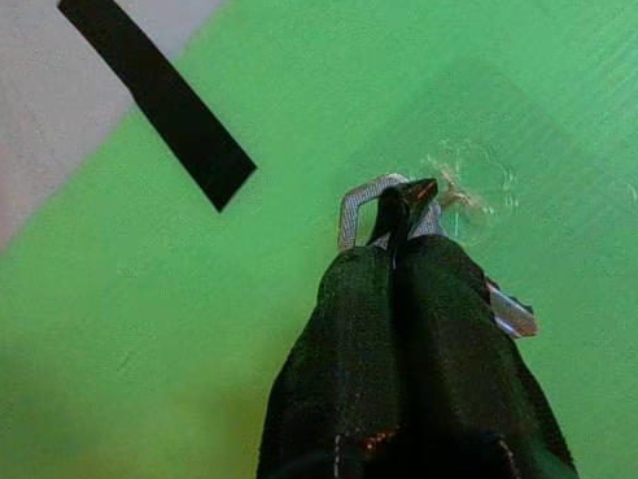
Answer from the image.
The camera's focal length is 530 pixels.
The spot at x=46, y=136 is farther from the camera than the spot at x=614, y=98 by 69 mm.
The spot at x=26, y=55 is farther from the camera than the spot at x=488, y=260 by 73 mm.
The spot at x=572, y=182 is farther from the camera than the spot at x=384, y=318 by 40 mm.
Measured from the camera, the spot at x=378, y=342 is 68 mm away.
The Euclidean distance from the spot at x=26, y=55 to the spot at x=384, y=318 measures 180 mm.
